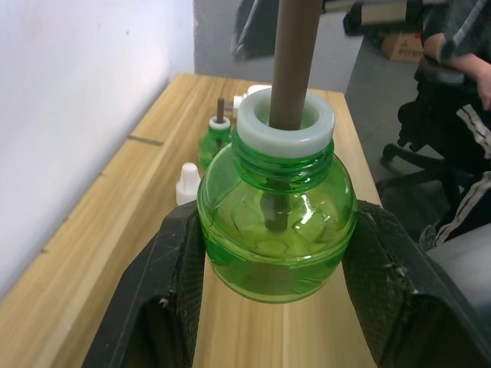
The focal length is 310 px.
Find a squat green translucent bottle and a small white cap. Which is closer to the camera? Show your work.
Squat green translucent bottle: pixel (277, 199), depth ≈ 6.9 cm
Small white cap: pixel (186, 187), depth ≈ 26.7 cm
Comparison: 6.9 < 26.7
Answer: squat green translucent bottle
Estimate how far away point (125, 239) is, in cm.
25.8
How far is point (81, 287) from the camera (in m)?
0.22
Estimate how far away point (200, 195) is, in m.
0.08
